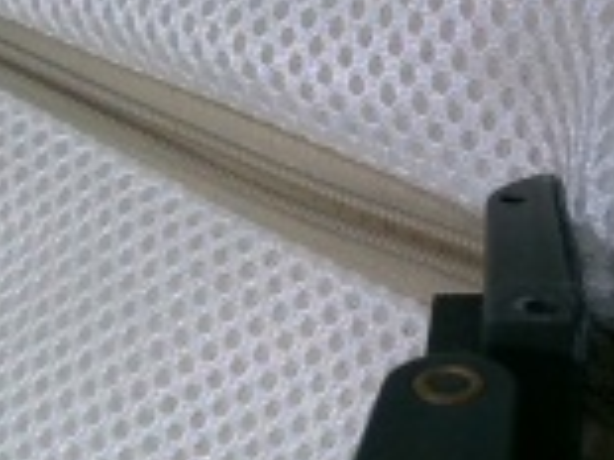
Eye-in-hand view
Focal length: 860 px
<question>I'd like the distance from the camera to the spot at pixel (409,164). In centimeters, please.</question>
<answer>10.8 cm</answer>
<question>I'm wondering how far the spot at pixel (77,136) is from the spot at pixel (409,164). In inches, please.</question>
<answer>3.0 in</answer>
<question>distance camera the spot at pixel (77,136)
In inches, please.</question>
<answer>6.4 in</answer>
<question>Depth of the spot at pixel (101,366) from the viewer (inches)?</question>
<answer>5.6 in</answer>
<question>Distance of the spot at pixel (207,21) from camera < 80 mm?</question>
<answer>no</answer>
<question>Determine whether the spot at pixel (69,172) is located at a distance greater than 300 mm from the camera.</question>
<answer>no</answer>
